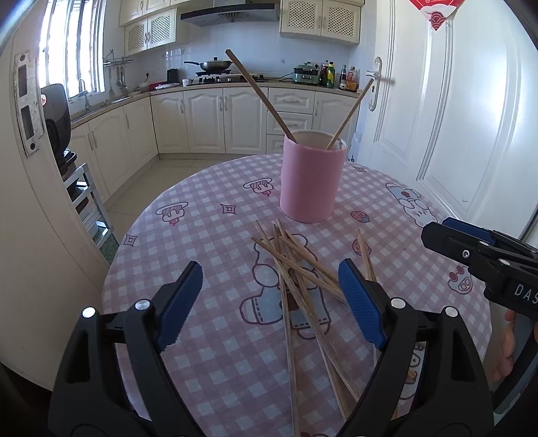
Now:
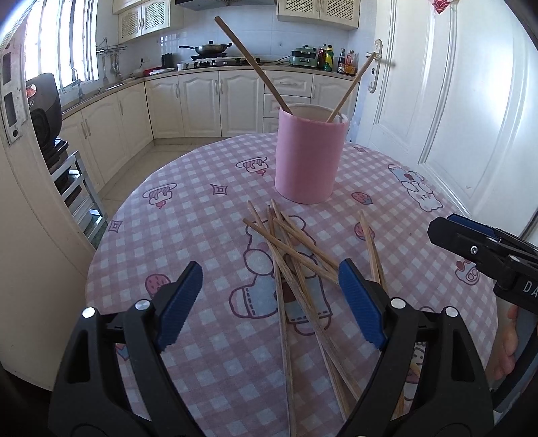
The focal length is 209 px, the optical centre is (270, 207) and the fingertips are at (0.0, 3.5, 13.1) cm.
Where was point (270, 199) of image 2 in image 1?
[276, 218]
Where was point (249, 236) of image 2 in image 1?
[257, 252]
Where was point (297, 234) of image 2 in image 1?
[300, 250]
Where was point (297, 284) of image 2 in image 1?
[299, 295]
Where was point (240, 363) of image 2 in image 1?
[249, 364]
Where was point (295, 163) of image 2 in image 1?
[298, 186]
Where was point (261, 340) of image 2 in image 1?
[268, 344]
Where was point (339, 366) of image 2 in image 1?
[338, 366]
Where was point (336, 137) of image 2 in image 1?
[336, 163]
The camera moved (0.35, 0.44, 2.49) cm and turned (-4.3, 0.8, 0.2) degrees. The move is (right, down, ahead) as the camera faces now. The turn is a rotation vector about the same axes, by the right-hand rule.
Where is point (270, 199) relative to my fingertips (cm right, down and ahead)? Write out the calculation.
In image 1: (276, 218)
Lens distortion: small
With the camera's turn undone = (276, 218) rotated by (4.3, -0.8, -0.2) degrees = (273, 202)
Parallax in x = 273 - 270 = 3 px, too small to triangulate
Estimated depth: about 26.1 cm
Right of the camera = (x - centre x) * depth / focal length = (270 - 270) * 26.1 / 209 = 0.0 cm
Down from the camera = (y - centre y) * depth / focal length = (199 - 207) * 26.1 / 209 = -1.0 cm
Offset = (right, down, depth) - fingertips = (0.0, -1.0, 26.1) - (0.0, 3.5, 13.1) = (0.0, -4.5, 13.0) cm
Between the fingers? no
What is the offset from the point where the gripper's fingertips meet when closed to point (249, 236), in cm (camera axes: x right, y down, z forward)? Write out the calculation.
In image 1: (257, 252)
Lens distortion: small
With the camera's turn undone = (257, 252) rotated by (4.3, -0.8, -0.2) degrees = (254, 236)
Parallax in x = 254 - 249 = 5 px, too small to triangulate
Estimated depth: about 21.7 cm
Right of the camera = (x - centre x) * depth / focal length = (249 - 270) * 21.7 / 209 = -2.2 cm
Down from the camera = (y - centre y) * depth / focal length = (236 - 207) * 21.7 / 209 = 3.0 cm
Offset = (right, down, depth) - fingertips = (-2.2, 3.0, 21.7) - (0.0, 3.5, 13.1) = (-2.2, -0.5, 8.6) cm
Between the fingers? no
